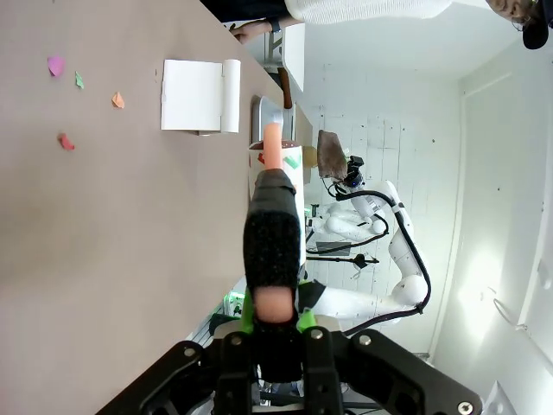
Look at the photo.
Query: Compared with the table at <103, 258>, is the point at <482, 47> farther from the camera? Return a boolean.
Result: true
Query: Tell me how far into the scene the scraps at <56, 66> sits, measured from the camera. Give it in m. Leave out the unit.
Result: 0.20
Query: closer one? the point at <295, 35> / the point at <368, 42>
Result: point at <295, 35>
